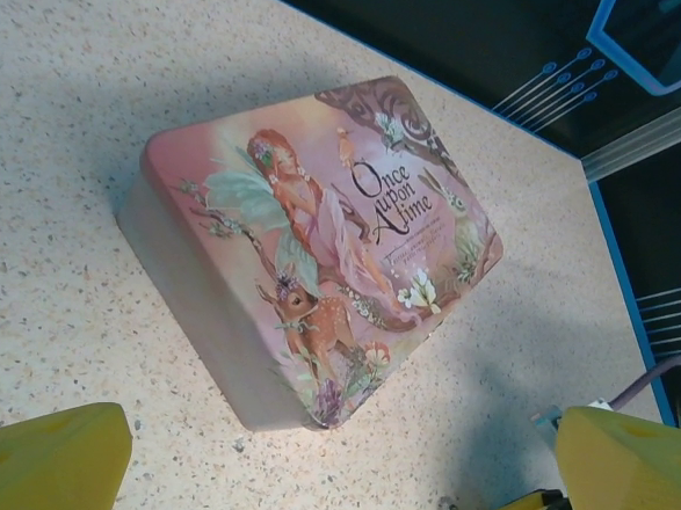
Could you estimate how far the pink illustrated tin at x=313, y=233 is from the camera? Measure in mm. 267
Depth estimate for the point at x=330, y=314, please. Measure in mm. 254
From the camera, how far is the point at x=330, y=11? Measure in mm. 511
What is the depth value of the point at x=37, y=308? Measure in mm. 245
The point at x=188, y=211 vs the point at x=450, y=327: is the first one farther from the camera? no
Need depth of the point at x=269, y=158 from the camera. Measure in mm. 268
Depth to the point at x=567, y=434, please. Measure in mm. 89
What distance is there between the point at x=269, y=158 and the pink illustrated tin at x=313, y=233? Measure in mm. 52
